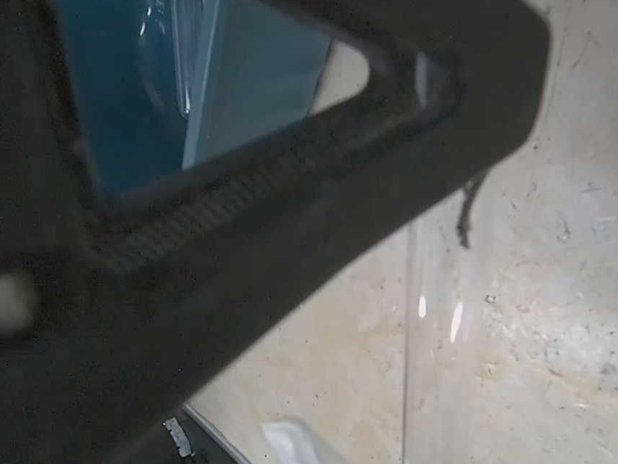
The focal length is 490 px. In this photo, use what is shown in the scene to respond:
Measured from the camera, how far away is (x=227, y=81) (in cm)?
16.6

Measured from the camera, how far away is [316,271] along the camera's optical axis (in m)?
0.05

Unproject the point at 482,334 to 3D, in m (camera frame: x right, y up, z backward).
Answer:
(0.067, -0.037, -0.178)

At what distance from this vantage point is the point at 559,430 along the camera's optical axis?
15.9 cm

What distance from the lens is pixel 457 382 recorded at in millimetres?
192

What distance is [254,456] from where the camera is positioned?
0.36m

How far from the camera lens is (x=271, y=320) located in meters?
0.05

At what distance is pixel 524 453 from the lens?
0.567ft

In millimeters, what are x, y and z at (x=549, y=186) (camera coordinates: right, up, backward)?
(75, 12, -148)

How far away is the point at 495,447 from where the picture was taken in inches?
7.22

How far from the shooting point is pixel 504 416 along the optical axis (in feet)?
0.58

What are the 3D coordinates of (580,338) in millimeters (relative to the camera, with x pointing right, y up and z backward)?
(89, -33, -148)
